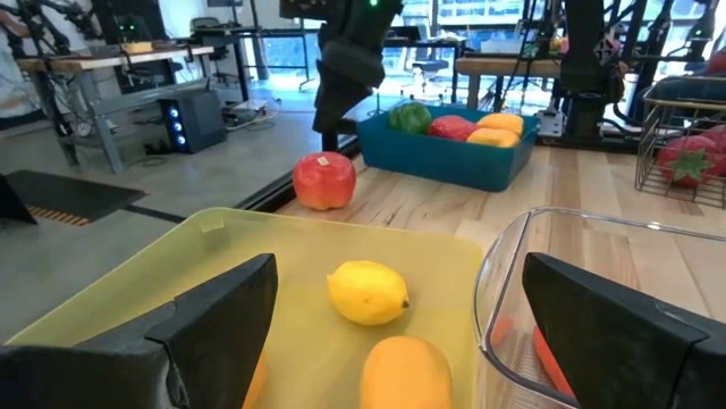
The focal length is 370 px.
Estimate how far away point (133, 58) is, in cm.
286.5
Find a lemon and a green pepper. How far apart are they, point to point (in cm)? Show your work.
Lemon: pixel (366, 285), depth ≈ 27.5 cm
Green pepper: pixel (410, 117), depth ≈ 60.7 cm
Gap across the image ≈ 21.9 cm
Depth gap = 60.7 - 27.5 = 33.2 cm
Total distance = √(gap across the image² + depth gap²) = √(21.9² + 33.2²) = 39.8 cm
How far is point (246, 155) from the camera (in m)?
3.252
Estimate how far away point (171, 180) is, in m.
2.791
